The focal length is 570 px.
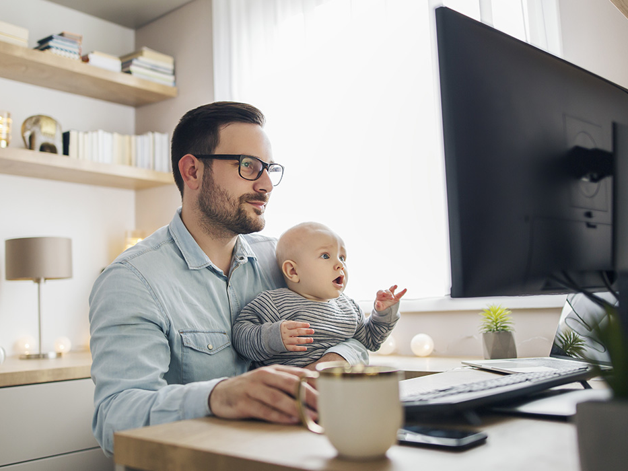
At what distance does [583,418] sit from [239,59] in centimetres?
301

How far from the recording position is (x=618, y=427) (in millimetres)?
439

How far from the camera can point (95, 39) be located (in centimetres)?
358

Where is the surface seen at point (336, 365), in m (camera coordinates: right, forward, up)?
(0.02, 0.64, -0.14)

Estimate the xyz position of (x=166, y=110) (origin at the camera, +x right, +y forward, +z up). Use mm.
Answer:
(-942, 3580, 802)

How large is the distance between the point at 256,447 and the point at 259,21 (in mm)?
2918

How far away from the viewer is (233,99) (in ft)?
10.3

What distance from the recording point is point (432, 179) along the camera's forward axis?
255 centimetres

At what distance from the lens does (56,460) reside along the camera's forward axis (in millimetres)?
2261

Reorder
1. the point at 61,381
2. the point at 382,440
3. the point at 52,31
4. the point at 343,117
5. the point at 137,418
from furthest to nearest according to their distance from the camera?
the point at 52,31 > the point at 343,117 > the point at 61,381 > the point at 137,418 > the point at 382,440

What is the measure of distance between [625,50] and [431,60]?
2.39ft

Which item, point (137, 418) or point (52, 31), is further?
point (52, 31)

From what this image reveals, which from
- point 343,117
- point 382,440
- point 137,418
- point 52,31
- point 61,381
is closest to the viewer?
point 382,440

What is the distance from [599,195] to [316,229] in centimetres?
81

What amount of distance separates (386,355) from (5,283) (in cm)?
206

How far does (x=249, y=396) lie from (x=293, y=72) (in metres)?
2.48

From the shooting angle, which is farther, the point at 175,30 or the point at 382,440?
the point at 175,30

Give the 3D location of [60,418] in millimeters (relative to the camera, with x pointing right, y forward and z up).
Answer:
(-1058, 2291, -764)

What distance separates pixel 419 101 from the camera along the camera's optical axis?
8.51ft

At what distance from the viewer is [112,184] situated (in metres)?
3.46

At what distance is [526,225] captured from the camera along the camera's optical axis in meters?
0.81

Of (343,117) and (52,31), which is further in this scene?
(52,31)

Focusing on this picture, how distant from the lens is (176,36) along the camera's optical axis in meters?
3.60
